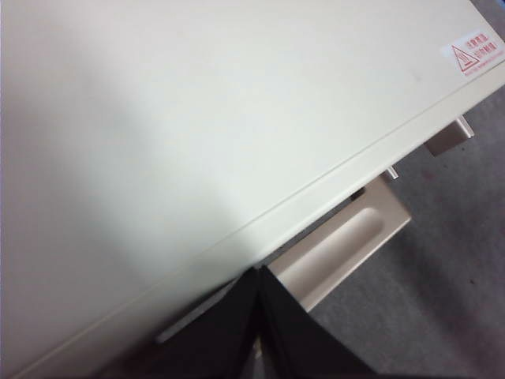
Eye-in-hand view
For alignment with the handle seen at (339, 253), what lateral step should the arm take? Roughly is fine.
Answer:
Right: 3 centimetres.
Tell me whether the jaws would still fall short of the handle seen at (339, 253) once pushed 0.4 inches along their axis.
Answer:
Yes.
